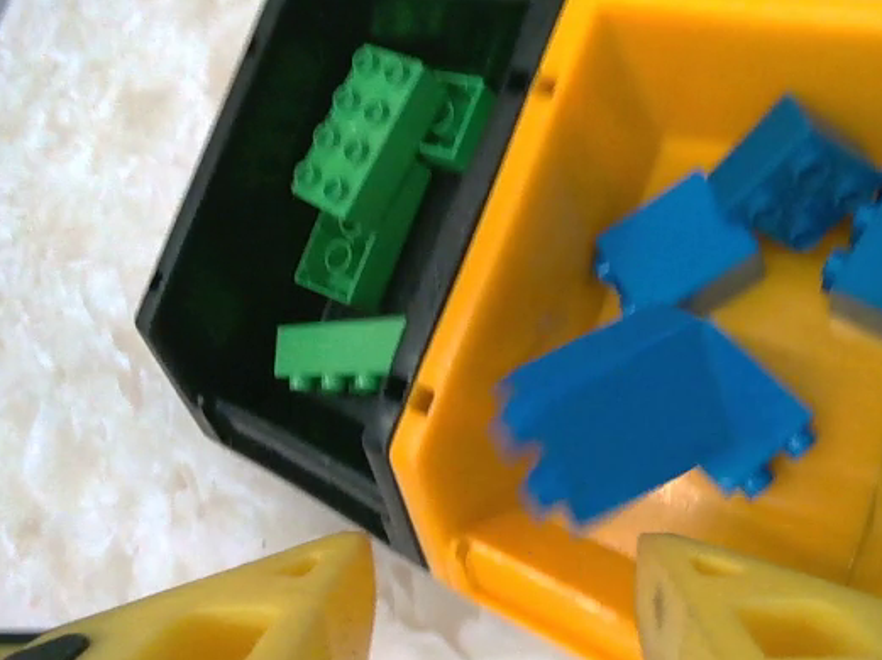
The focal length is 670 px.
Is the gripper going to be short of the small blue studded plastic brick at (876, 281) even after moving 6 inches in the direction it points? no
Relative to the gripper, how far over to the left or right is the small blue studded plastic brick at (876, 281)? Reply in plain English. Seen from the wrist camera, the small blue studded plastic brick at (876, 281) is offset from the fingertips by 9.7 centimetres right.
